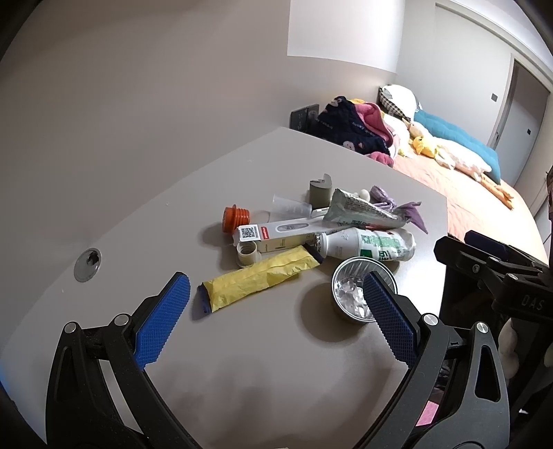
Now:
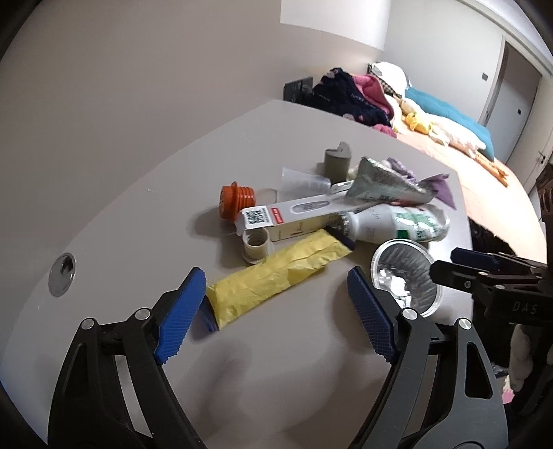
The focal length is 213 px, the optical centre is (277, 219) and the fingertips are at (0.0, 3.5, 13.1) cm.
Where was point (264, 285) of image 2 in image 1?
[248, 283]
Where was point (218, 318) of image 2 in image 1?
[212, 304]
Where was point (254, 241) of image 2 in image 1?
[245, 251]
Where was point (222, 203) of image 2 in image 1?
[224, 221]
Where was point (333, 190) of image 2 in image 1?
[313, 215]
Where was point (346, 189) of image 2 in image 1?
[323, 214]
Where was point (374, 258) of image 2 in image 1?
[336, 271]
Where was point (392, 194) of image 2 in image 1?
[363, 220]
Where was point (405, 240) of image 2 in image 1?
[367, 258]
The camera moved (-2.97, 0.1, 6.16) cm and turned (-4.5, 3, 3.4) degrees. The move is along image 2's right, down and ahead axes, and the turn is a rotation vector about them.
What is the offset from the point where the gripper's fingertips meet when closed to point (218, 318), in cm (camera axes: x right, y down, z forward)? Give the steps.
In image 1: (212, 304)
Lens distortion: large, but it mostly cancels out here
Corrected for the turn = (212, 304) rotated by (4.5, -3, -3.4) degrees = (206, 290)
Disparity in y = 290 - 318 = -28 px
Pixels from centre = 290 - 219 = 71 px
Depth = (focal length * move down - pixels from centre * move ahead) / disparity = (213 * 0.1 - 71 * 6.16) / (-28) = (21.3 - 437.36) / (-28) = -416.06 / (-28) = 14.9 cm
Right of the camera ~ -4.7 cm
Down from the camera ~ 7.8 cm
From the fingertips = (right, down, depth) - fingertips = (-4.7, 7.8, 14.9) - (0.0, 3.5, 13.1) = (-4.7, 4.3, 1.8) cm
Is that point where the fingertips would close? no
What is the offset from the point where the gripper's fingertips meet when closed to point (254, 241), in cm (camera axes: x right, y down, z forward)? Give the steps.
In image 1: (245, 251)
Lens distortion: small
Corrected for the turn = (245, 251) rotated by (4.5, -3, -3.4) degrees = (235, 236)
Disparity in x = 235 - 254 = -19 px
Pixels from centre = 235 - 277 = -42 px
Depth = (focal length * move right - pixels from centre * move ahead) / disparity = (213 * (-2.97) - (-42) * 6.16) / (-19) = (-632.61 - (-258.72)) / (-19) = -373.89 / (-19) = 19.7 cm
Right of the camera = (x - centre x) * depth / focal length = (254 - 277) * 19.7 / 213 = -2.1 cm
Down from the camera = (y - centre y) * depth / focal length = (241 - 219) * 19.7 / 213 = 2.0 cm
From the fingertips = (right, down, depth) - fingertips = (-2.1, 2.0, 19.7) - (0.0, 3.5, 13.1) = (-2.1, -1.5, 6.6) cm
Is that point where the fingertips would close? no
